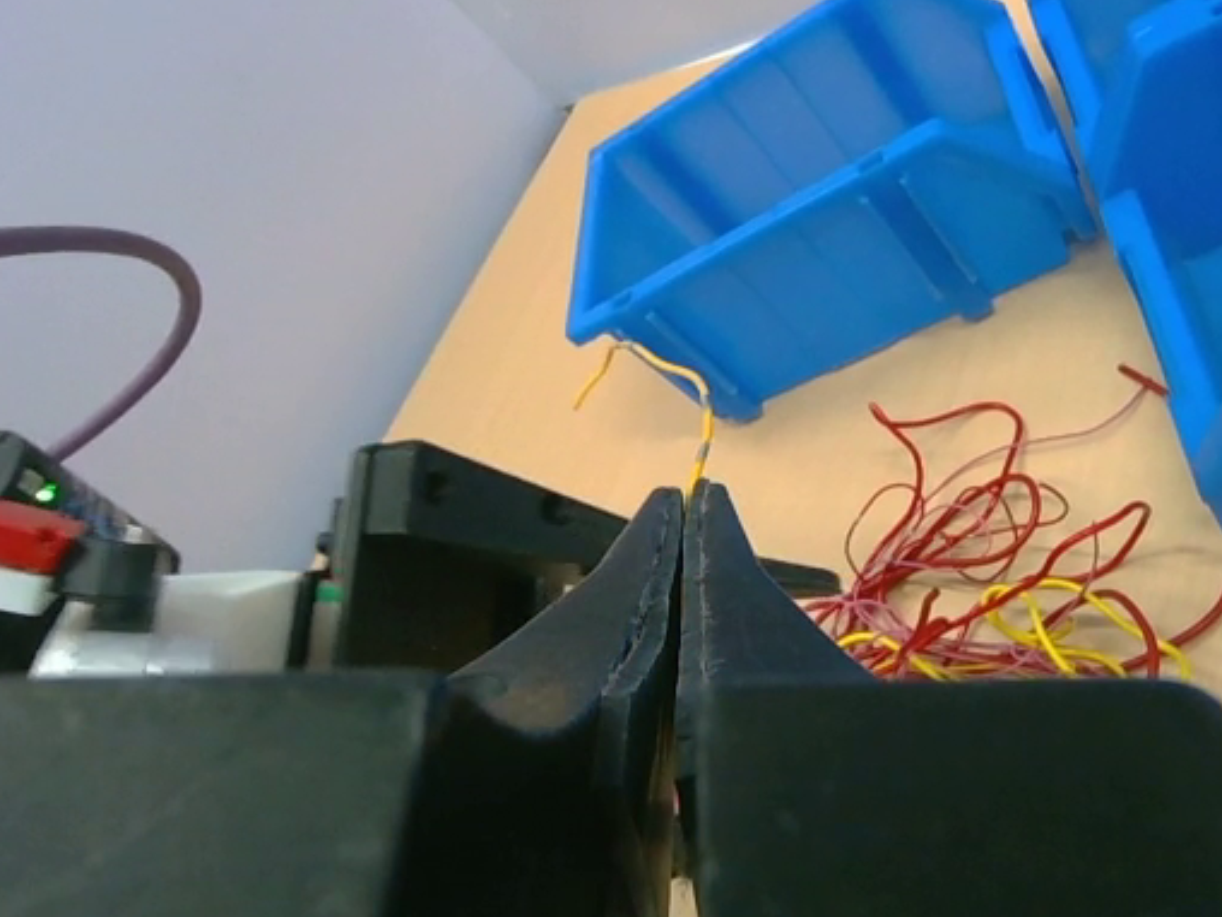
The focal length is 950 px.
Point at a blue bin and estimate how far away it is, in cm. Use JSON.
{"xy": [867, 176], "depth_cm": 39.1}
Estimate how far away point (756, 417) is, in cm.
51.8
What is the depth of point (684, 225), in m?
0.59
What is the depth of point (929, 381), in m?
0.46
